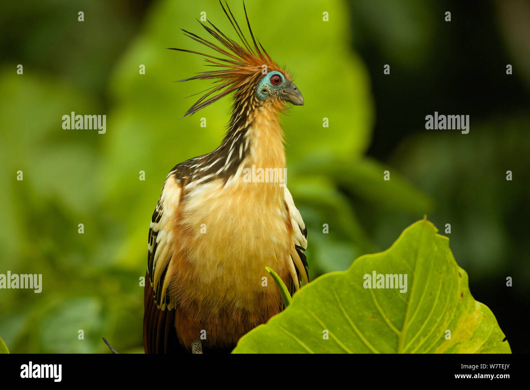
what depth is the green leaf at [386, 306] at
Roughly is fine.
105 cm

